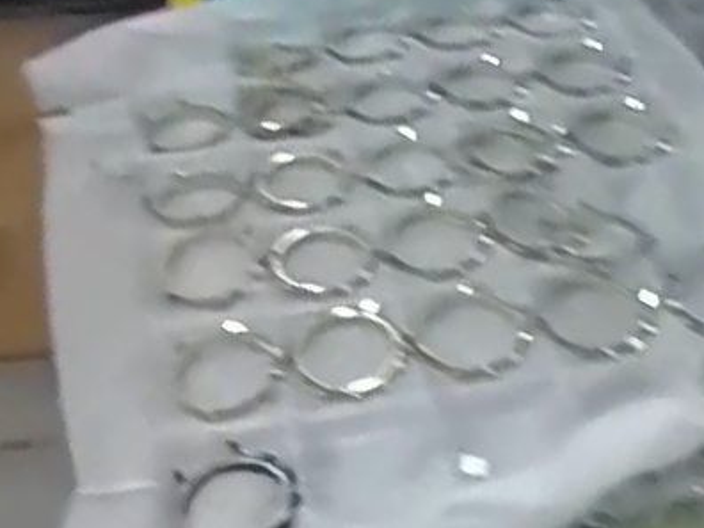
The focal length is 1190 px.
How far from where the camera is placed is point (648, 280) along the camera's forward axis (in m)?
0.548

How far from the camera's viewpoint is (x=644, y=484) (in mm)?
465

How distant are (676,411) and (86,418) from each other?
0.237m

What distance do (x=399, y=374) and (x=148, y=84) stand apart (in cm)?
29.8

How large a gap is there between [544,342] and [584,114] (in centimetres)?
19.1

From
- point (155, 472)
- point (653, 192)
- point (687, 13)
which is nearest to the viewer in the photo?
point (155, 472)

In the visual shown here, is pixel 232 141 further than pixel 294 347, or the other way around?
pixel 232 141

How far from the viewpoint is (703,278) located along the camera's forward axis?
54.9cm

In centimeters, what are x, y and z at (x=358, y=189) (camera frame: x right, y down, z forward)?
(0.3, -3.9, 64.0)

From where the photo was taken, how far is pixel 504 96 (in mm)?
688

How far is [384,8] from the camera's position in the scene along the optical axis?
775 mm

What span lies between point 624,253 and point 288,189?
0.181 meters

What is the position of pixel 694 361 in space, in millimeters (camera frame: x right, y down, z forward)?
(146, 42, 506)

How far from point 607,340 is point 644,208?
97 millimetres

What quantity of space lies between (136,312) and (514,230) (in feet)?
0.616

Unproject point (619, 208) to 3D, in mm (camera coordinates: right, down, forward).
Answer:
(134, -27, 599)

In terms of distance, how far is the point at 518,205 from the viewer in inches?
23.74

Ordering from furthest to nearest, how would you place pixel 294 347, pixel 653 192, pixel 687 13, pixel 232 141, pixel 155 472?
pixel 687 13
pixel 232 141
pixel 653 192
pixel 294 347
pixel 155 472

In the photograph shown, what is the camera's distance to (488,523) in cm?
43.7

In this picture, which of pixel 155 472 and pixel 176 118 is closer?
pixel 155 472

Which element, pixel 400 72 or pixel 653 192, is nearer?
pixel 653 192

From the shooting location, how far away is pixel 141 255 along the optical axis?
0.580 meters

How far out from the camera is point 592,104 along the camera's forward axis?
0.674m
